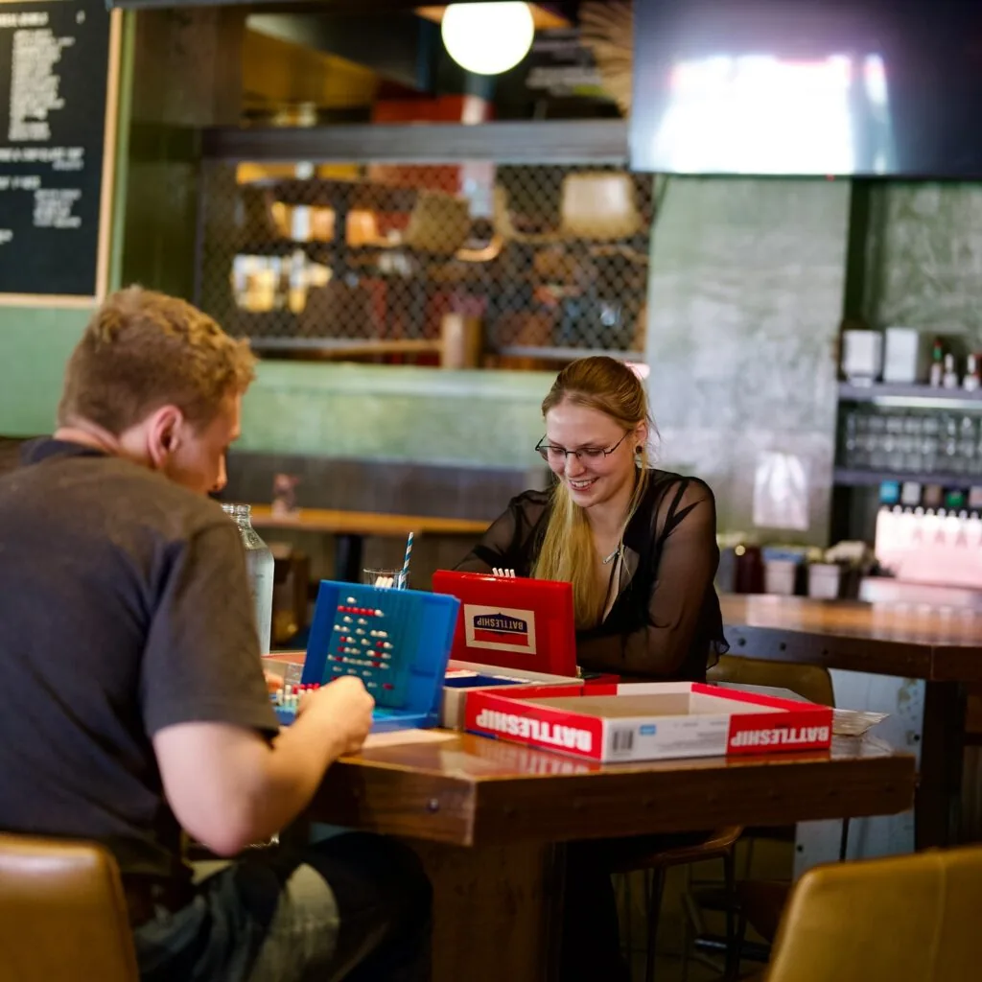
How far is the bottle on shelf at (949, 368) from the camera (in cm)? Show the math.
Edge pixels: (949, 352), (949, 389)
Actual size ≈ 14.8 cm
Apparent size = 389 − 352 = 37 px
Focal length ≈ 1530 px
Distance = focal length × actual size ÷ apparent size = 1530 × 14.8 ÷ 37 = 612.0 cm
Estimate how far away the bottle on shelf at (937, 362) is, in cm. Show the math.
Edge pixels: (939, 337), (935, 387)
Actual size ≈ 20.3 cm
Apparent size = √((939 − 935)² + (387 − 337)²) = 50 px
Distance = focal length × actual size ÷ apparent size = 1530 × 20.3 ÷ 50 = 621.2 cm
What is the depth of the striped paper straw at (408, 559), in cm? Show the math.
Edge pixels: (411, 531), (403, 588)
Actual size ≈ 10.6 cm
Apparent size = √((411 − 403)² + (588 − 531)²) = 58 px
Distance = focal length × actual size ÷ apparent size = 1530 × 10.6 ÷ 58 = 279.6 cm
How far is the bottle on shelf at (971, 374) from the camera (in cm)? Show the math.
Edge pixels: (972, 352), (972, 391)
Actual size ≈ 15.8 cm
Apparent size = 391 − 352 = 39 px
Distance = focal length × actual size ÷ apparent size = 1530 × 15.8 ÷ 39 = 619.8 cm
